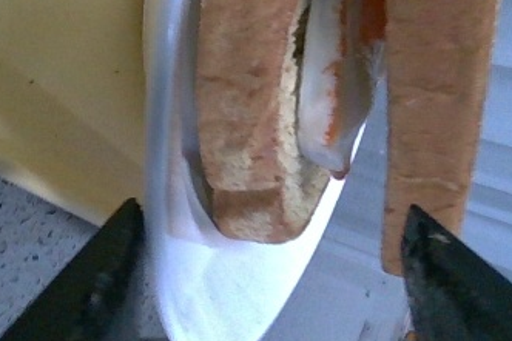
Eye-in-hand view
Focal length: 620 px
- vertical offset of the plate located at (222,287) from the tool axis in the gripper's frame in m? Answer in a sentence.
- In the wrist camera image, the vertical offset of the plate located at (222,287) from the gripper's pointing line is 0.051 m down.
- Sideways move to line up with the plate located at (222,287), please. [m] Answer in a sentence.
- To be in line with the plate located at (222,287), the fingertips should slide 0.007 m to the left.
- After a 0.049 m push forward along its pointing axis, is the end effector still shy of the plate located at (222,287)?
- no
